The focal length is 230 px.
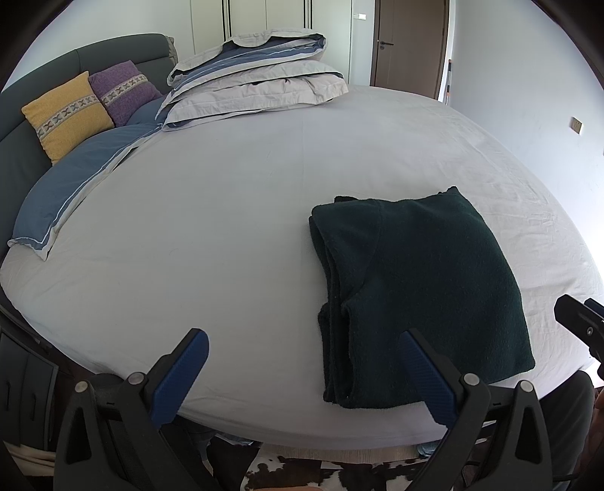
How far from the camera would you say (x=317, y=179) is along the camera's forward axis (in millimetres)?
379

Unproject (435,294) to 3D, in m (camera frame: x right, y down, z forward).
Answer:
(0.146, 0.036, 0.221)

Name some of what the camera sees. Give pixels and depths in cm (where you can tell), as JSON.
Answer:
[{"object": "dark green knitted garment", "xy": [419, 287], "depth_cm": 22.8}, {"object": "bed", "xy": [226, 211], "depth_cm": 32.8}, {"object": "blue pillow", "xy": [75, 189]}]

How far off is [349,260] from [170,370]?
0.215 metres

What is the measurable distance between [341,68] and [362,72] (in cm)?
41.4

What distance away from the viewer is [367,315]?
8.36 inches

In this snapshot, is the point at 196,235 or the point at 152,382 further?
the point at 196,235

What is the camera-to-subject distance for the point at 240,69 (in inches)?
23.41

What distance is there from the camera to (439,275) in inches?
9.09

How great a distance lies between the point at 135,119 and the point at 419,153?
1.188m

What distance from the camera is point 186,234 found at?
0.985ft

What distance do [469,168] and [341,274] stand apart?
49.8cm

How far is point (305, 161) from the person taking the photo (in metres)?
0.423

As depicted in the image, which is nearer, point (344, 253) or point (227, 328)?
point (227, 328)

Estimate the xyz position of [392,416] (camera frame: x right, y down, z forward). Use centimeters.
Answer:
(8.0, 13.9, 16.1)

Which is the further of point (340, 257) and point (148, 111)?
point (148, 111)

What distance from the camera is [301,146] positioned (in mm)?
469

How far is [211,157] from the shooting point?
0.457 meters
